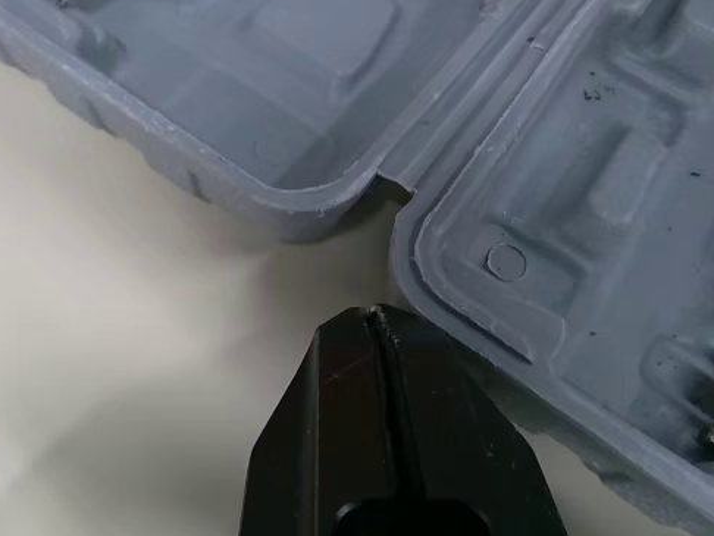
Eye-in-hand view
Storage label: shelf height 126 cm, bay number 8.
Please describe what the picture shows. The picture shows a close view of an open grey plastic case on a pale surface, with a dark, tapered gripper tip reaching in from the bottom edge.
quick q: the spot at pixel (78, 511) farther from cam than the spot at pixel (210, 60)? no
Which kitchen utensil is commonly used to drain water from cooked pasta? A colander
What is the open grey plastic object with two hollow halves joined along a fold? It appears to be an open moulded plastic case with a hinge.
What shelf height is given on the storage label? The shelf height given is 126 cm.
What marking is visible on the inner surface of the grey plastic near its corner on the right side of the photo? A small raised or moulded circle is visible there.
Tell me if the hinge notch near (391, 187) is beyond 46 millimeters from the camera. yes
